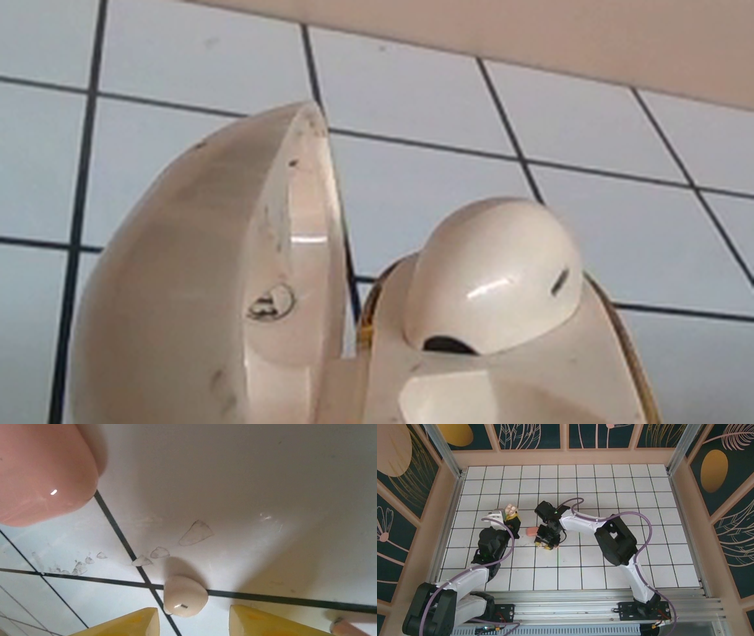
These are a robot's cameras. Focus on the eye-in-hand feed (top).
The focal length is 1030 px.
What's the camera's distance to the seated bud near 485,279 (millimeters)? roughly 83 millimeters
